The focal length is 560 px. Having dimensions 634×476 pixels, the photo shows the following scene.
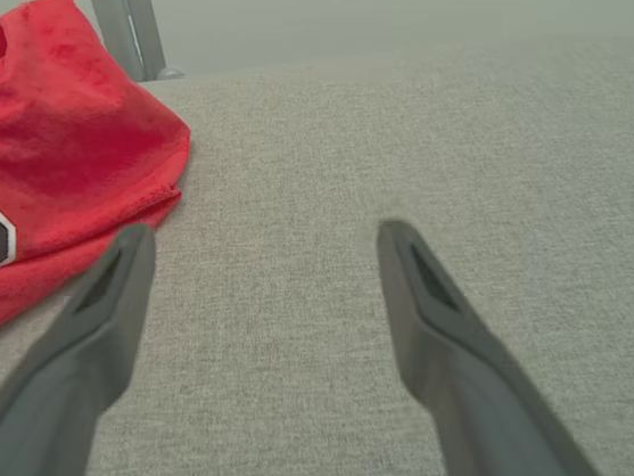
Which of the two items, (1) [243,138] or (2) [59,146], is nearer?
(2) [59,146]

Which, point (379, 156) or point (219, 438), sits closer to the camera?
point (219, 438)

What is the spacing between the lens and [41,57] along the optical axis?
0.227m

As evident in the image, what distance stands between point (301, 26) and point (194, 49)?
13.9 centimetres

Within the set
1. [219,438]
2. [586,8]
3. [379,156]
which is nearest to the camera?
[219,438]

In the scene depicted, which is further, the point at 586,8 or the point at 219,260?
the point at 586,8

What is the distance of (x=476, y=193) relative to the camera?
28.7 centimetres

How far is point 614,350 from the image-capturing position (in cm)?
22.2

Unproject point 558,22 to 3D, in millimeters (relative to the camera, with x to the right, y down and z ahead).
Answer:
(301, -271, 722)

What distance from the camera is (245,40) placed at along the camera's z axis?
687mm

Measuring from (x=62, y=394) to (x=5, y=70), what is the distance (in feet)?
0.633

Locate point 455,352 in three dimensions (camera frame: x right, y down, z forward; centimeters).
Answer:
(1.9, 1.6, 8.4)

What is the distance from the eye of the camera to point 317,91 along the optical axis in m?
0.376

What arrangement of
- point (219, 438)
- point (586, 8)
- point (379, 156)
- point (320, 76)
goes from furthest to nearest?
point (586, 8), point (320, 76), point (379, 156), point (219, 438)

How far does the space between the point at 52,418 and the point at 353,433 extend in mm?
142

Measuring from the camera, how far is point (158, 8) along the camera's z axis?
0.646 meters

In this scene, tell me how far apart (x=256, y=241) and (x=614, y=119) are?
227 millimetres

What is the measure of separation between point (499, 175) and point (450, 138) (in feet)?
0.133

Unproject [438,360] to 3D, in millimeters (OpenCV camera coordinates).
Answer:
(18, 18, 87)

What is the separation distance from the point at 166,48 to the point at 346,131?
442 mm

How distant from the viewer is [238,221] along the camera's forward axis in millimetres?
272

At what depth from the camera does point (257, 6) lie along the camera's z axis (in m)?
0.659

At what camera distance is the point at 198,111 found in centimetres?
35.9
